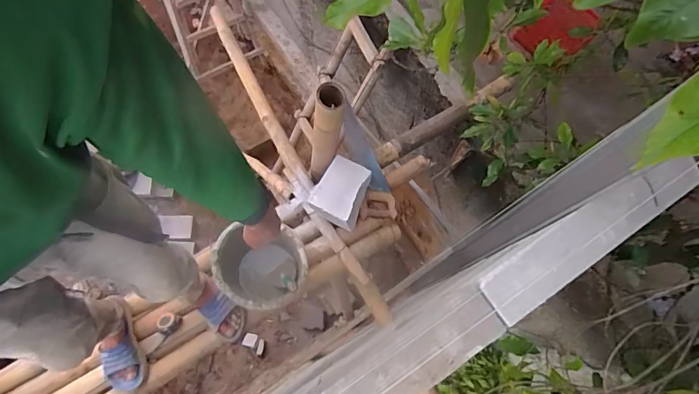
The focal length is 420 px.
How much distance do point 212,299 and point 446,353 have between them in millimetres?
828

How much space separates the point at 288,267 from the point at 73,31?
1.236m

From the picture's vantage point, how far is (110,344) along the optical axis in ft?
4.098

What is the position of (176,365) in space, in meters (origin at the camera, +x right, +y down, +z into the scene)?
(-0.537, 0.522, 1.295)

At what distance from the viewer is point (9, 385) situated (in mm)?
1239

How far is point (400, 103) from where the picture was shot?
2.384 metres

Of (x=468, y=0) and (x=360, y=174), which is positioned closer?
(x=468, y=0)

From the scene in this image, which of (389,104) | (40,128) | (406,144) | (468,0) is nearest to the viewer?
(40,128)

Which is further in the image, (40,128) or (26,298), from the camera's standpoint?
(26,298)

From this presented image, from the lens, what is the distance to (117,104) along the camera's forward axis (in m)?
0.253

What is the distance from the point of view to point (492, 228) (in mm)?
1459

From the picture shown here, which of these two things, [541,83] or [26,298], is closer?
[26,298]

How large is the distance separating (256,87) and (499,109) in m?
0.972

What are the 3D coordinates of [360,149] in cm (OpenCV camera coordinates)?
(4.1, -17.7, 156.3)

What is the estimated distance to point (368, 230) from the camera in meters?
1.470

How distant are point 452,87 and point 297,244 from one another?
3.706ft

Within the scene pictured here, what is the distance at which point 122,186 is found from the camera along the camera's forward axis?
68.2 cm

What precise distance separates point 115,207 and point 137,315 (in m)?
0.790

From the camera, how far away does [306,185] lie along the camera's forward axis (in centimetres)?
150.4

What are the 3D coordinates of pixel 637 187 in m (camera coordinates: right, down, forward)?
(0.590, -0.019, 0.859)

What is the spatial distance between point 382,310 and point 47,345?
0.988m

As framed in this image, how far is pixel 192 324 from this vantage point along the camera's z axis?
131.2cm

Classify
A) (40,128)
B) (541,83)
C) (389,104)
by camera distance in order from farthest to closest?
(389,104) > (541,83) > (40,128)
